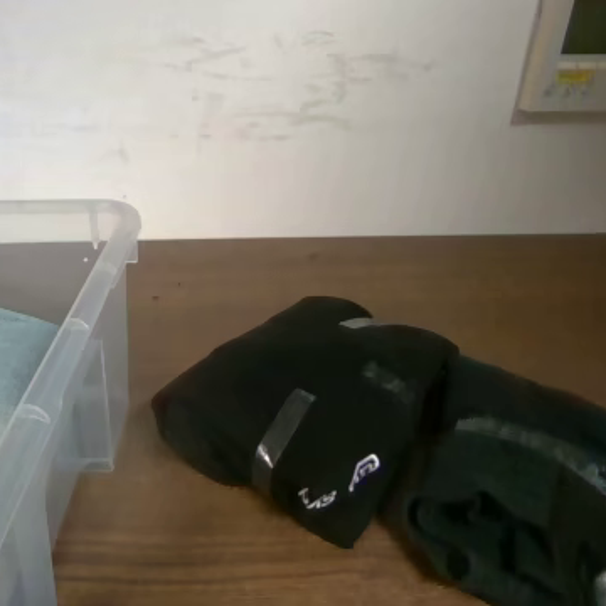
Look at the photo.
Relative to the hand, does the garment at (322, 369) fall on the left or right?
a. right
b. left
a.
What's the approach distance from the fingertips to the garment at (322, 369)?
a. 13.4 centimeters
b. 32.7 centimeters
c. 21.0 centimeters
c.
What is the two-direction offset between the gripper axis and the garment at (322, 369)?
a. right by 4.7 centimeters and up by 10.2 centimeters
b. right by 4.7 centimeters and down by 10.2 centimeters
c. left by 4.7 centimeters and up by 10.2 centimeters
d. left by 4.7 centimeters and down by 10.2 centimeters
b.
